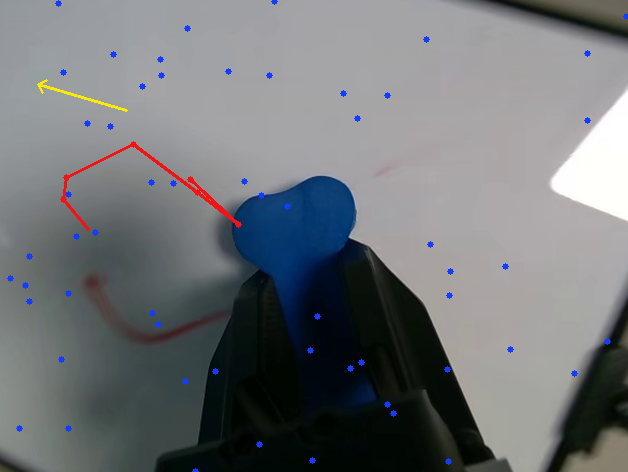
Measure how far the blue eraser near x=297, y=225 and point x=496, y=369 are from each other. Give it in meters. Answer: 0.093 m.
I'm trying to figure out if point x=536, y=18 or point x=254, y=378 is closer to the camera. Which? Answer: Point x=254, y=378.
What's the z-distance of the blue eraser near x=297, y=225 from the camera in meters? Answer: 0.125 m.
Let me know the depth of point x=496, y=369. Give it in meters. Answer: 0.155 m.
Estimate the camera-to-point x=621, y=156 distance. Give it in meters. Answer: 0.144 m.
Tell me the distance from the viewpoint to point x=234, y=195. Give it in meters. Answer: 0.150 m.
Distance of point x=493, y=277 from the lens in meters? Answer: 0.151 m.
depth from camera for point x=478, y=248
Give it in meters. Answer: 0.150 m.
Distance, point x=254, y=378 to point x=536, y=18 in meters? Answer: 0.143 m.
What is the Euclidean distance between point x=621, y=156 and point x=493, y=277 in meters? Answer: 0.058 m.
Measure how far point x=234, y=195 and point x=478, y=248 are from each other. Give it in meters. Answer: 0.088 m.
